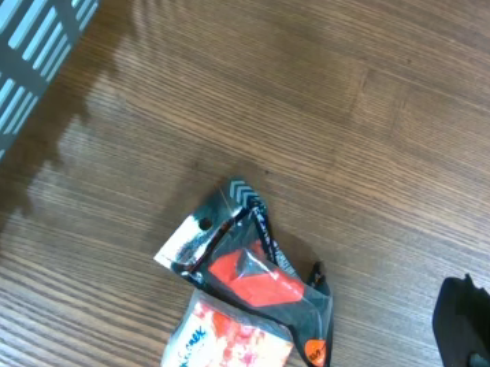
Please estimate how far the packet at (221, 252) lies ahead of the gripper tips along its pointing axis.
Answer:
16.9 centimetres in the pointing direction.
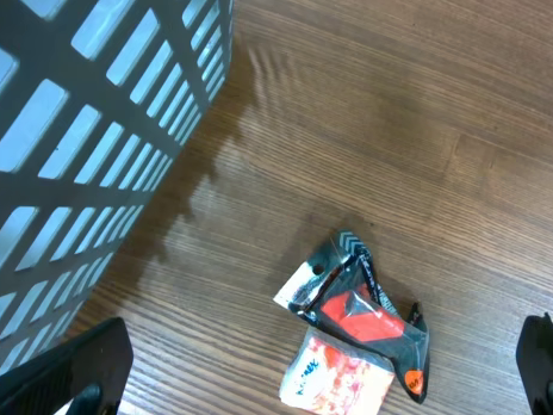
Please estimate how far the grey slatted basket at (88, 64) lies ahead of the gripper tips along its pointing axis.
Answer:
4.2 centimetres in the pointing direction.
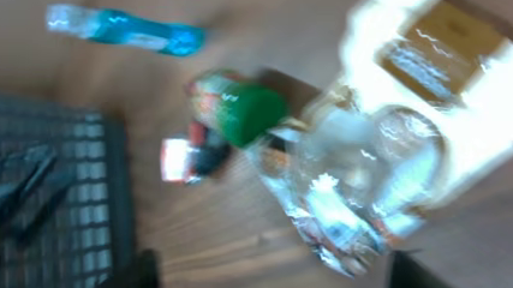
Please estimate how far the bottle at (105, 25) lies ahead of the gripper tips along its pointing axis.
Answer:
38.9 centimetres in the pointing direction.
